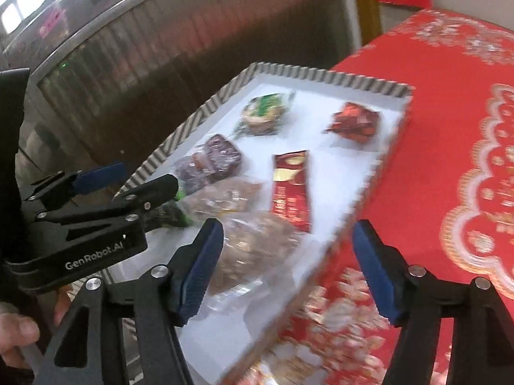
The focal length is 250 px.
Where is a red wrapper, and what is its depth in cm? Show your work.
Pixel: (289, 173)
Opposite edges: (273, 192), (306, 191)
Span in the image = √((306 − 273)² + (192 − 191)²) = 33 px
Real span ≈ 2.8 cm
Depth = focal length × real span / span in the image = 250 × 2.8 / 33 = 21.2 cm
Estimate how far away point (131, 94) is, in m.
0.351
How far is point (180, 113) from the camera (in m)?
0.434
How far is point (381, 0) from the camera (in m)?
0.563
